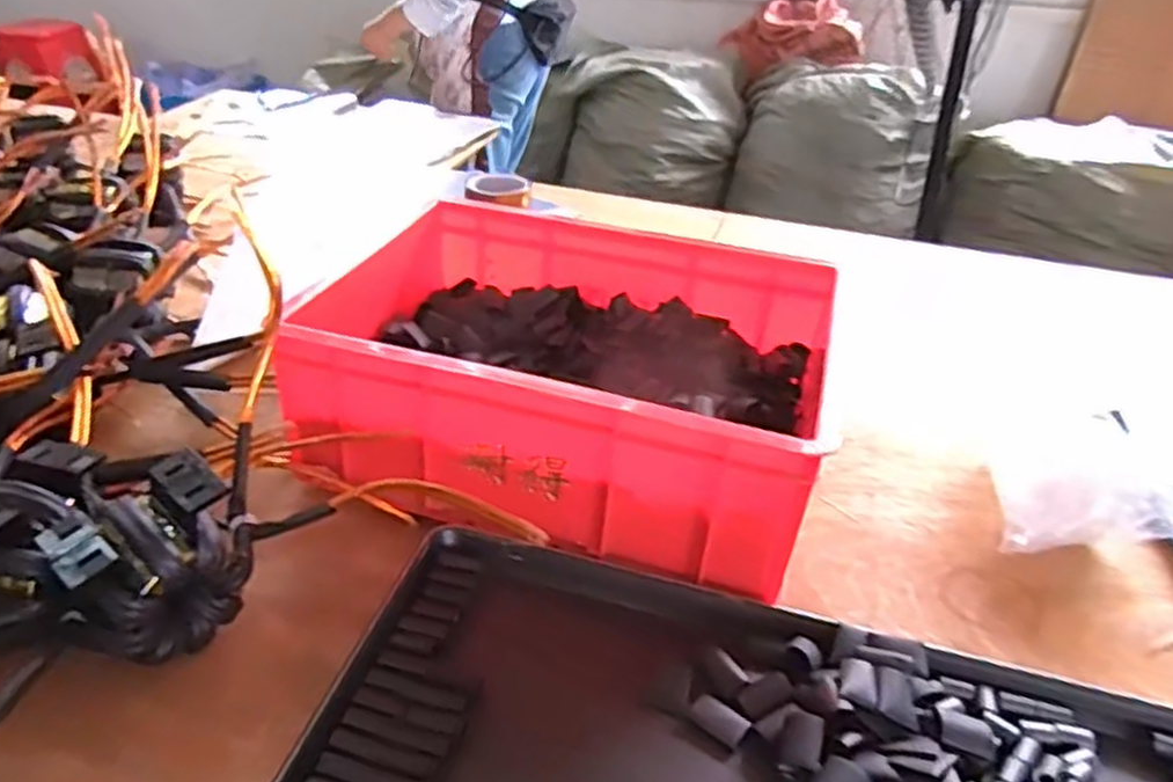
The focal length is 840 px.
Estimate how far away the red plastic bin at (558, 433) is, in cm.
69.3
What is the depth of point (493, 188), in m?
1.141
